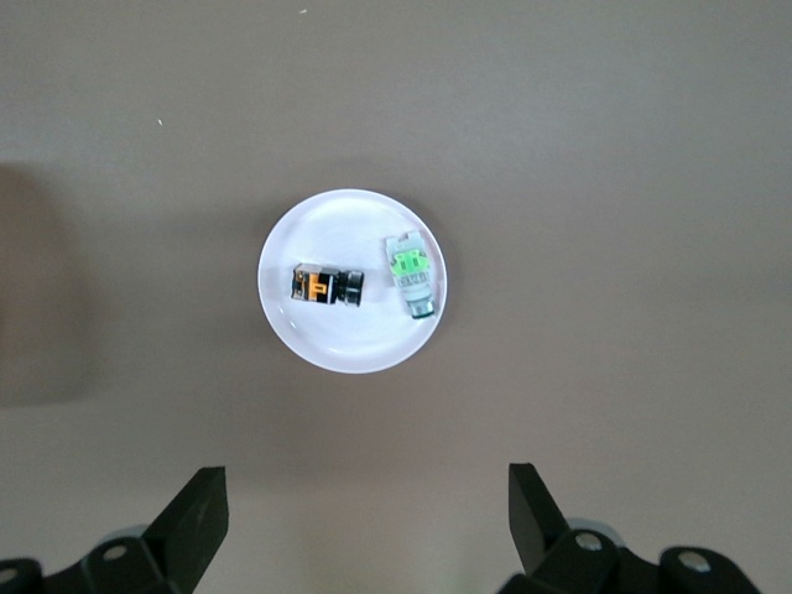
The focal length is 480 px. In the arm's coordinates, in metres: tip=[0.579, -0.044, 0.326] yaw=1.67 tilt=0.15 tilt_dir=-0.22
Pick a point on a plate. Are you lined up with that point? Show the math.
Plate: at (339, 228)
Spot straight below the gripper: (398, 281)
Gap right in the picture ≈ -0.058 m
Gap up in the picture ≈ 0.047 m
Picture right, in the arm's axes = (cos(yaw), sin(yaw)) = (cos(1.67), sin(1.67)) = (-0.099, 0.995)
Picture up, in the arm's axes = (-sin(yaw), cos(yaw)) = (-0.995, -0.099)
Move = gap right × picture right + gap up × picture up = -0.058 × (-0.099, 0.995) + 0.047 × (-0.995, -0.099) = (-0.041, -0.062) m
Goal = tip + move = (0.579, -0.044) + (-0.041, -0.062) = (0.538, -0.106) m
Distance to move = √((-0.041)² + (-0.062)²) = 0.074 m
Lined up (within 0.02 m)? 0.074 ≥ 0.02, so no
